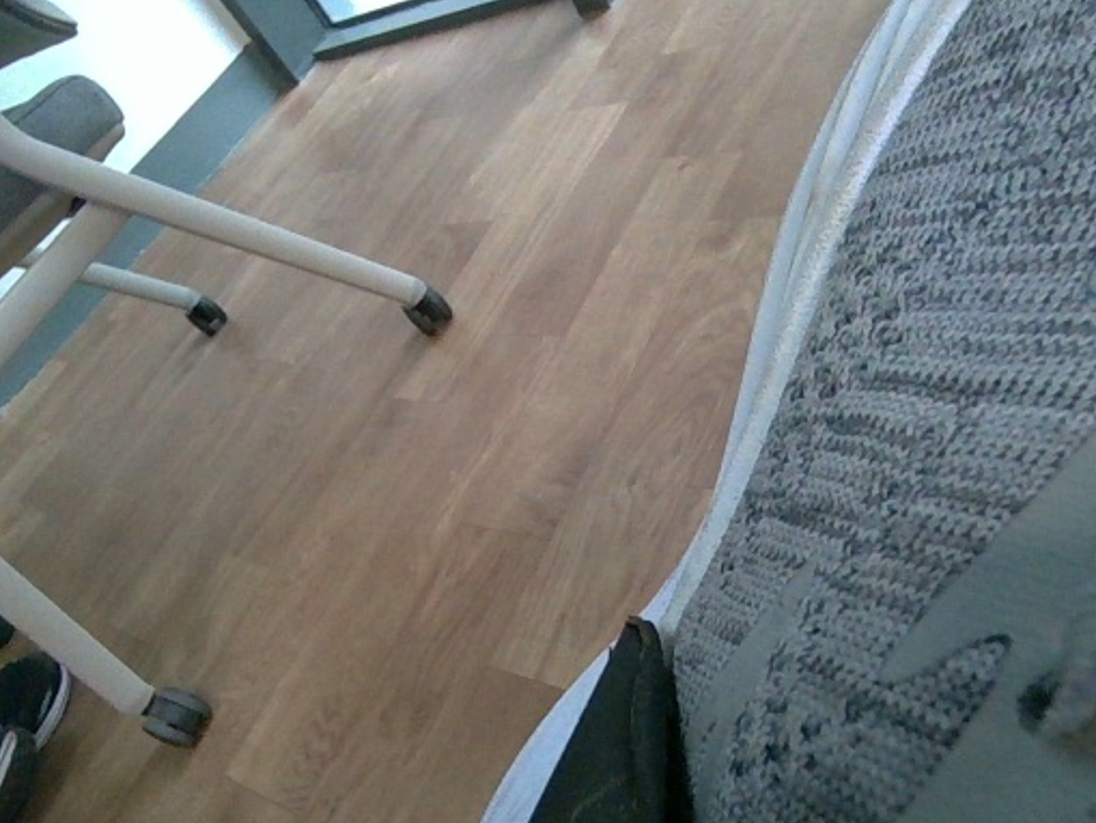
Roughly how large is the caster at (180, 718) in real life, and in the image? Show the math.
Physical size ≈ 5.3 cm
Opposite edges: (149, 703), (203, 730)
Apparent size = √((203 - 149)² + (730 - 703)²) = 60 px
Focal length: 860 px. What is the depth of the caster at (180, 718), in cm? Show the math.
Depth = focal length × physical size / apparent size = 860 × 5.3 / 60 = 76.0 cm
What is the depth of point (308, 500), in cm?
93.2
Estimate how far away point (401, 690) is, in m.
0.713
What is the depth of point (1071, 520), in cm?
6.3
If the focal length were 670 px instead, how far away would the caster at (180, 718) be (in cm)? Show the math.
Depth = focal length × physical size / apparent size = 670 × 5.3 / 60 = 59.2 cm
